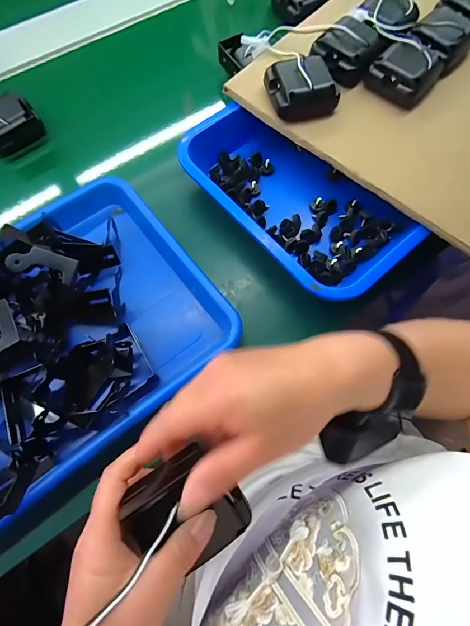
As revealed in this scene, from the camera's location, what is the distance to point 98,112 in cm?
94.5

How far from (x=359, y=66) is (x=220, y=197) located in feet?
0.729

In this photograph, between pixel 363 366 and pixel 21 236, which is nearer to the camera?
pixel 363 366

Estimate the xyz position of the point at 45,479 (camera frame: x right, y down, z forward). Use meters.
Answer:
(-0.159, 0.140, 0.281)

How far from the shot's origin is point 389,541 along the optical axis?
0.678ft

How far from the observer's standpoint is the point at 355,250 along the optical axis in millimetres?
371

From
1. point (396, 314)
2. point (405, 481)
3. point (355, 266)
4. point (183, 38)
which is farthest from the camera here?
point (396, 314)

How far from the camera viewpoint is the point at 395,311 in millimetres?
1026

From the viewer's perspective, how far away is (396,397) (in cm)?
22.2

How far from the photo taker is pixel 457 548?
7.39 inches

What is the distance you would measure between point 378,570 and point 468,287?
103.9 cm

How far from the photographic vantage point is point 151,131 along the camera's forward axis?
101.7 cm

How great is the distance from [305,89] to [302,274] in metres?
0.199

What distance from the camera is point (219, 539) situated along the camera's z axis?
221 millimetres

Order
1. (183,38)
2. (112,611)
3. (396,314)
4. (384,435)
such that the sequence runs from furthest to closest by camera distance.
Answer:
(396,314) > (183,38) > (384,435) > (112,611)

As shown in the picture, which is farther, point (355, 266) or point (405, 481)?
point (355, 266)

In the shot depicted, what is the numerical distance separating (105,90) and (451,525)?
3.745 ft

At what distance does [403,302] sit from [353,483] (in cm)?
88.5

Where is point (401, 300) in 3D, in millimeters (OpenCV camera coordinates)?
(503, -36, 1012)

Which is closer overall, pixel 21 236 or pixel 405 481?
pixel 405 481

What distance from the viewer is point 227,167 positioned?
1.348 ft

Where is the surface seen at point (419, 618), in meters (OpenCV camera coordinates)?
(0.097, 0.161, 0.176)

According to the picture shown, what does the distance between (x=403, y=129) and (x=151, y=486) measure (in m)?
0.465
